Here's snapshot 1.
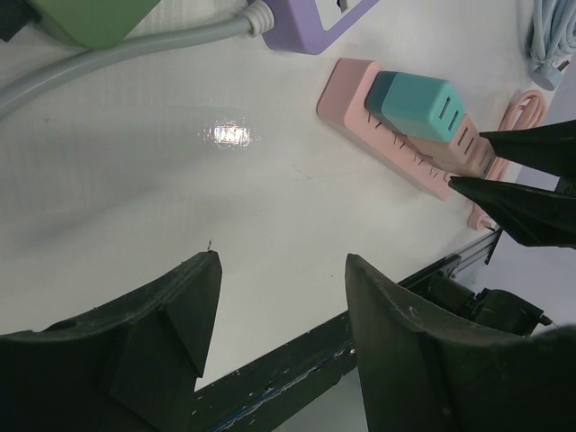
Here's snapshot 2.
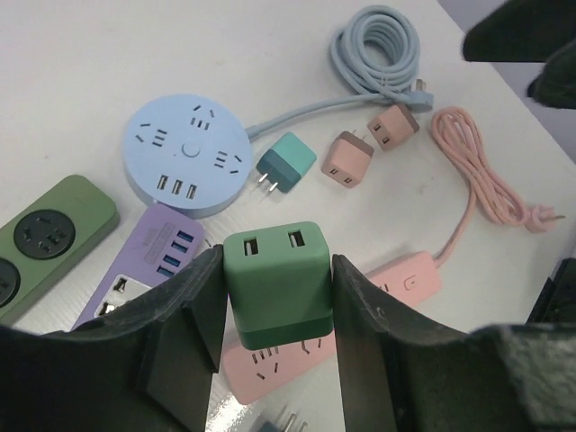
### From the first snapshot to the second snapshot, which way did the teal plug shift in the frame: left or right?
left

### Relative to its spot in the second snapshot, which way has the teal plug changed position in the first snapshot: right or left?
right

